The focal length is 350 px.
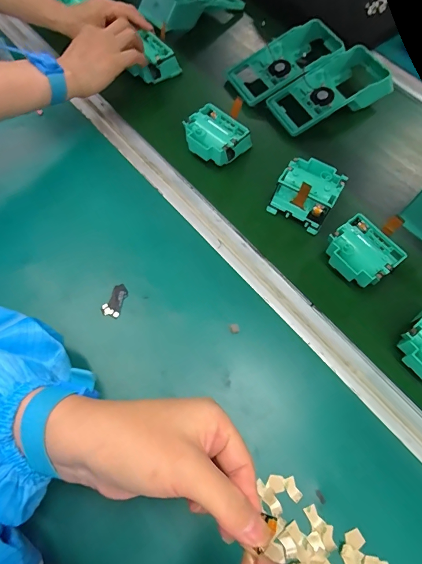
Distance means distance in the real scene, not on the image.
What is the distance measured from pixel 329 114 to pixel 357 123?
0.06 metres

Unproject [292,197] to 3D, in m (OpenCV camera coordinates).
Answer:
(0.105, -0.109, 0.447)

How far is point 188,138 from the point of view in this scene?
1.547 ft

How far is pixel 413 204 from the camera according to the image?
1.405 ft

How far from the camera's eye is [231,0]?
623mm

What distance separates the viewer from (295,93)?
21.38 inches

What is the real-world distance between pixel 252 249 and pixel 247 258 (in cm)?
1.7

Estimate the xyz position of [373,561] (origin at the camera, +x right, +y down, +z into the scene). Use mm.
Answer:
(142, 245, 304)

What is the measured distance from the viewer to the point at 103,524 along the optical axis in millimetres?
327

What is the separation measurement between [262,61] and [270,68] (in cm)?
2.0

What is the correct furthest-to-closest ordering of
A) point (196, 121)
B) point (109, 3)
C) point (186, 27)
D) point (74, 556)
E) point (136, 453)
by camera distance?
point (186, 27)
point (109, 3)
point (196, 121)
point (74, 556)
point (136, 453)

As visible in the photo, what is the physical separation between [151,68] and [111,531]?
1.969 ft

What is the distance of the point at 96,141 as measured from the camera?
0.50 metres

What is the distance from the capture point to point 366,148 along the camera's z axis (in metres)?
0.53

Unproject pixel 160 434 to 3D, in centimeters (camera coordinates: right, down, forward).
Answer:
(-2.9, 8.8, 20.1)

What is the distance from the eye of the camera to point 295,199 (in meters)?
0.44

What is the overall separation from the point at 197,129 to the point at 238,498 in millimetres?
427

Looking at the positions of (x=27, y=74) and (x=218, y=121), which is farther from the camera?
(x=218, y=121)

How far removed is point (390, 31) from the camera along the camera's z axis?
649 millimetres

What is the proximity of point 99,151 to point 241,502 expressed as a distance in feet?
1.56

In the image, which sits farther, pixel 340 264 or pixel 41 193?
pixel 41 193

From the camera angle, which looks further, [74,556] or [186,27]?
[186,27]

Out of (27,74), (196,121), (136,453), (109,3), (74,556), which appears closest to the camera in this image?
(136,453)
